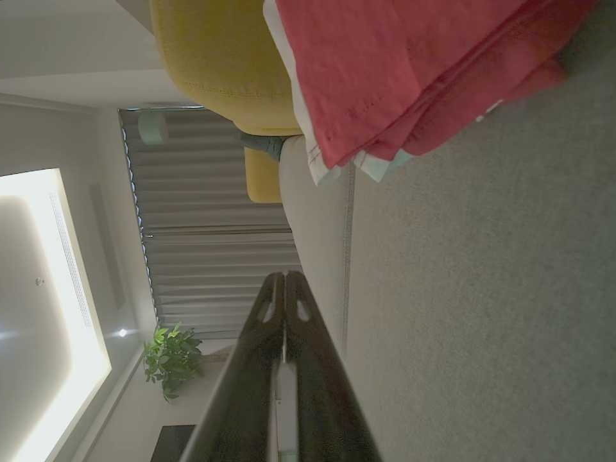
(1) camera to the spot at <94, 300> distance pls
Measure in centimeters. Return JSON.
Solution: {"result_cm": 323.0}
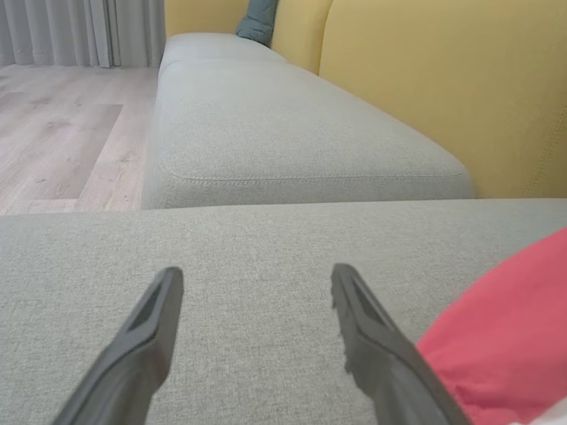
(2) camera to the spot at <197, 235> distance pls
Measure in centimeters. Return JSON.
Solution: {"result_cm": 33.5}
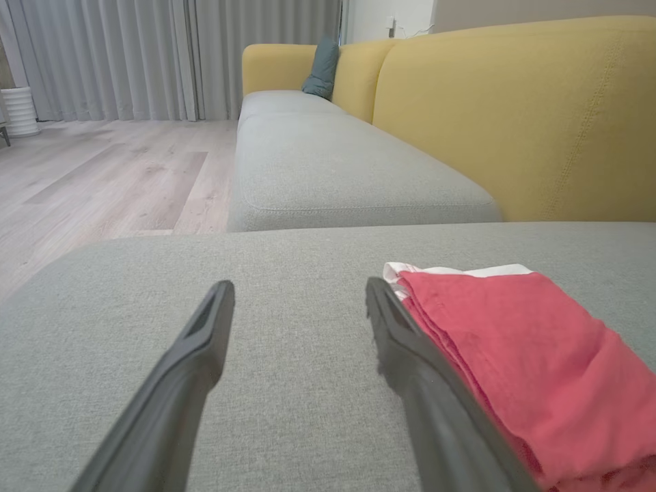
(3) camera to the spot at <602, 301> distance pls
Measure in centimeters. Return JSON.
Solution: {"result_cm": 33.2}
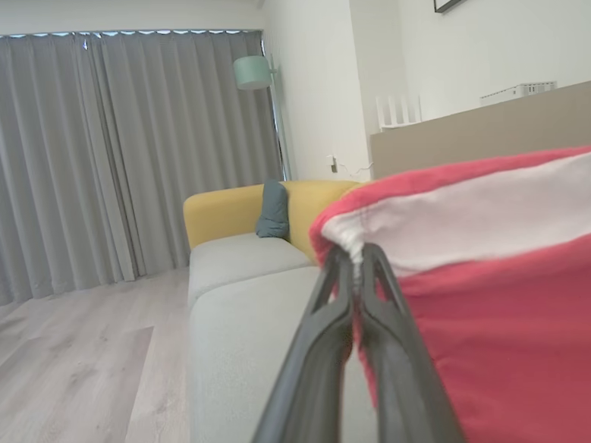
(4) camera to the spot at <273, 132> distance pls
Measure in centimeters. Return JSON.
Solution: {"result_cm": 377.0}
